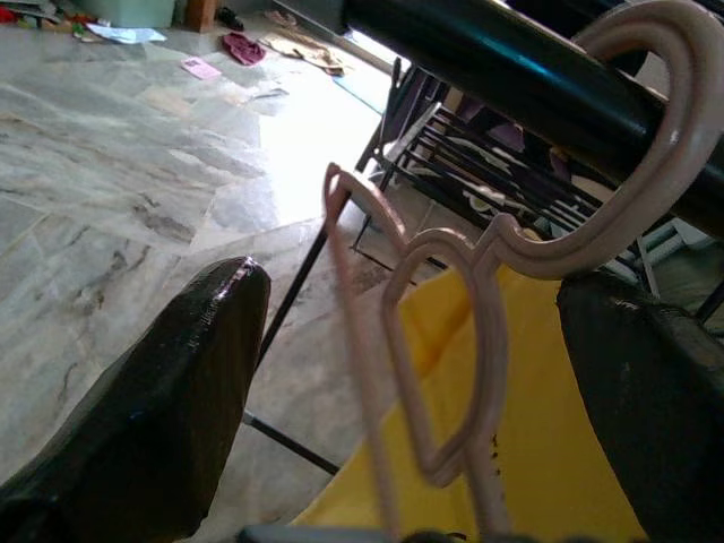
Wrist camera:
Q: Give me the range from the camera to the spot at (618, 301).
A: 3.1 inches, roughly.
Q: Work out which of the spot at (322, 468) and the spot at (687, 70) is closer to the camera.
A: The spot at (687, 70) sits closer.
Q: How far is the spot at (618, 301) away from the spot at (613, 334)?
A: Around 0.2 inches.
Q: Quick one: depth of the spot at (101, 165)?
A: 46.9 inches.
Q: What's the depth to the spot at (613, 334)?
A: Somewhere near 3.1 inches.
